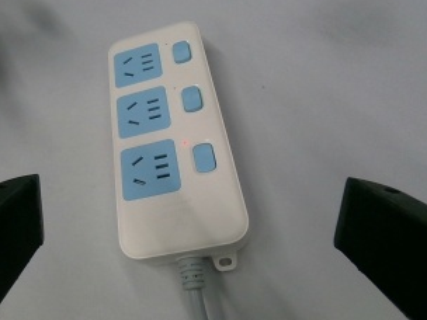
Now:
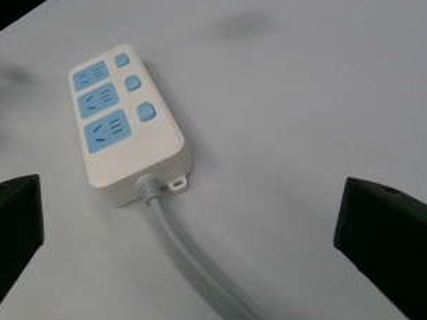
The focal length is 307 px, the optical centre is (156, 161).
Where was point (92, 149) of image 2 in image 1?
[127, 193]
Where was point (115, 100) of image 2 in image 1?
[166, 121]
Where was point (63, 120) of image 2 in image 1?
[94, 109]
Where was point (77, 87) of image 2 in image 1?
[119, 80]
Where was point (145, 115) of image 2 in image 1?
[203, 165]
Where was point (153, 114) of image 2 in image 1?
[213, 165]
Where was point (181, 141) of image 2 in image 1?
[245, 224]
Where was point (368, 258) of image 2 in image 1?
on the gripper
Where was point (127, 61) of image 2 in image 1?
[188, 56]
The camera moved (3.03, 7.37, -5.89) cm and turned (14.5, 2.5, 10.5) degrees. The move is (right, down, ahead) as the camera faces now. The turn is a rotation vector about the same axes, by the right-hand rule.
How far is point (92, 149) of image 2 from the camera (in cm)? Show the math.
Same point in image 1: (127, 193)
Lens distortion: small
With the camera's turn undone = (127, 193) rotated by (-14.5, -2.5, -10.5) degrees = (125, 282)
Disparity in y = 282 − 149 = 133 px
Pixels from centre = 282 − 161 = 121 px
Depth = (focal length × move down − pixels from centre × move ahead) / disparity = (307 × 7.37 − 121 × (-5.89)) / 133 = (2262.59 − (-712.69)) / 133 = 2975.28 / 133 = 22.4 cm
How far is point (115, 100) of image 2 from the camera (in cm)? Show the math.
Same point in image 1: (166, 121)
Lens distortion: small
With the camera's turn undone = (166, 121) rotated by (-14.5, -2.5, -10.5) degrees = (152, 199)
Disparity in y = 199 − 100 = 99 px
Pixels from centre = 199 − 161 = 38 px
Depth = (focal length × move down − pixels from centre × move ahead) / disparity = (307 × 7.37 − 38 × (-5.89)) / 99 = (2262.59 − (-223.82)) / 99 = 2486.41 / 99 = 25.1 cm
